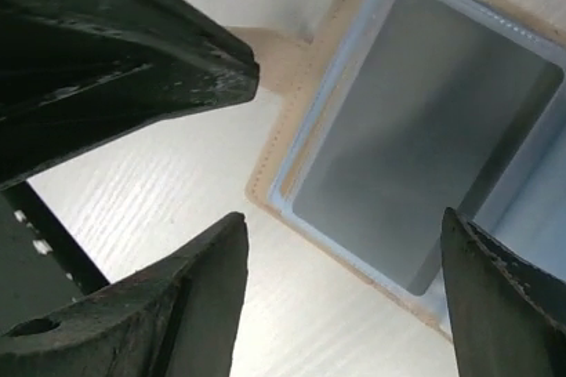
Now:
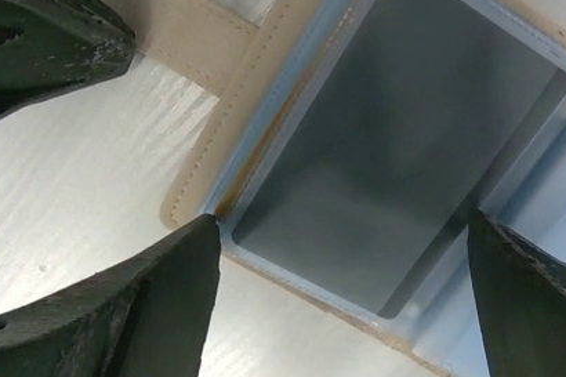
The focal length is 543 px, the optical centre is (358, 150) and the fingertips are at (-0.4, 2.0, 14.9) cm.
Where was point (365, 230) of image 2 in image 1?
[393, 208]
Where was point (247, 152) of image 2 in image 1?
[301, 141]
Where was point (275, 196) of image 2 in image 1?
[322, 175]
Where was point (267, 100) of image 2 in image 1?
[315, 99]
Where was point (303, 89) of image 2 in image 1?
[338, 89]
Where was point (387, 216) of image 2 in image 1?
[409, 195]
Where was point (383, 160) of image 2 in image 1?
[402, 146]
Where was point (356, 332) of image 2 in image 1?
[394, 306]
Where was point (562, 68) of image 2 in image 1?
[551, 61]
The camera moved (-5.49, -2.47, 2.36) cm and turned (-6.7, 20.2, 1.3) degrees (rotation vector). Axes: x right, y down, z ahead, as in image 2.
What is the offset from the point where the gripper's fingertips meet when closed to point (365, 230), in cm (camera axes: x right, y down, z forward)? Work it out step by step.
Same point in image 1: (393, 208)
Lens distortion: small
Corrected for the turn = (393, 208) rotated by (6.7, -20.2, -1.3) degrees = (198, 146)
Shift in x = 198 - 365 = -167 px
Pixels from centre = 198 - 358 = -160 px
Depth = (focal length * move right - pixels from centre * move ahead) / shift = (543 * (-5.49) - (-160) * 2.36) / (-167) = (-2981.07 - (-377.6)) / (-167) = -2603.47 / (-167) = 15.6 cm
Right of the camera = (x - centre x) * depth / focal length = (365 - 358) * 15.6 / 543 = 0.2 cm
Down from the camera = (y - centre y) * depth / focal length = (230 - 150) * 15.6 / 543 = 2.3 cm
From the fingertips = (right, down, depth) - fingertips = (0.2, 2.3, 15.6) - (-0.4, 2.0, 14.9) = (0.6, 0.3, 0.7) cm
Between the fingers? yes
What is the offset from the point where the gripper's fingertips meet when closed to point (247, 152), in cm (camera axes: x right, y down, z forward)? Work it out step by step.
Same point in image 1: (301, 141)
Lens distortion: small
Corrected for the turn = (301, 141) rotated by (6.7, -20.2, -1.3) degrees = (88, 76)
Shift in x = 88 - 247 = -159 px
Pixels from centre = 88 - 358 = -270 px
Depth = (focal length * move right - pixels from centre * move ahead) / shift = (543 * (-5.49) - (-270) * 2.36) / (-159) = (-2981.07 - (-637.2)) / (-159) = -2343.87 / (-159) = 14.7 cm
Right of the camera = (x - centre x) * depth / focal length = (247 - 358) * 14.7 / 543 = -3.0 cm
Down from the camera = (y - centre y) * depth / focal length = (152 - 150) * 14.7 / 543 = 0.1 cm
From the fingertips = (right, down, depth) - fingertips = (-3.0, 0.1, 14.7) - (-0.4, 2.0, 14.9) = (-2.6, -1.9, -0.2) cm
Between the fingers? maybe
